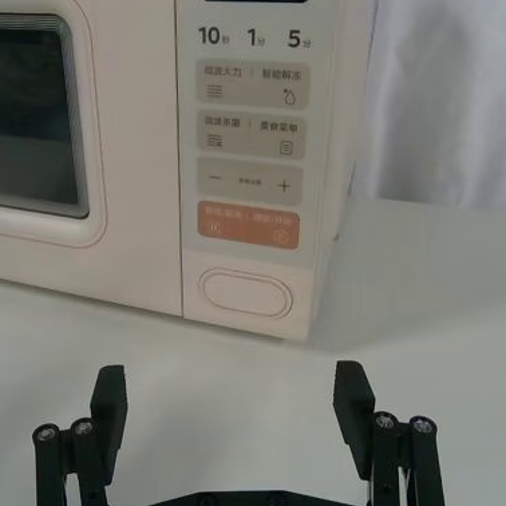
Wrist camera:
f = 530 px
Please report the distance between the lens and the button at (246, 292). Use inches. About 12 inches.
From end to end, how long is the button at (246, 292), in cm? I make the button at (246, 292) about 6 centimetres.
